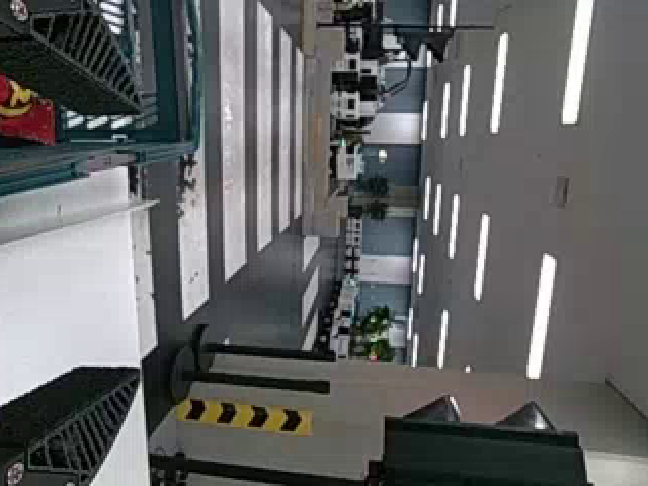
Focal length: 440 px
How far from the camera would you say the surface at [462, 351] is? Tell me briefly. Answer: The distance from the camera to the surface at [462, 351] is 718.3 centimeters.
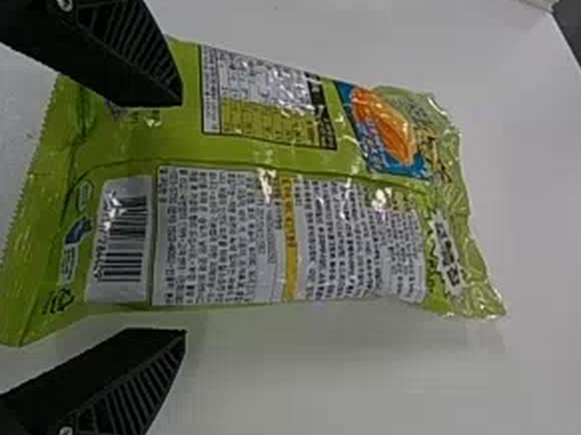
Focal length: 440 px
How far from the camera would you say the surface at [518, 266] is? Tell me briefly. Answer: The distance from the camera to the surface at [518, 266] is 28.7 centimeters.
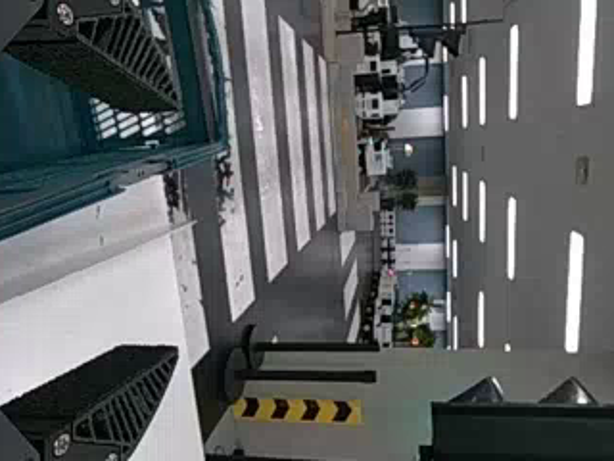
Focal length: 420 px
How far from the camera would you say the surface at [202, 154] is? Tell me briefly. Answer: The distance from the camera to the surface at [202, 154] is 40.2 centimeters.
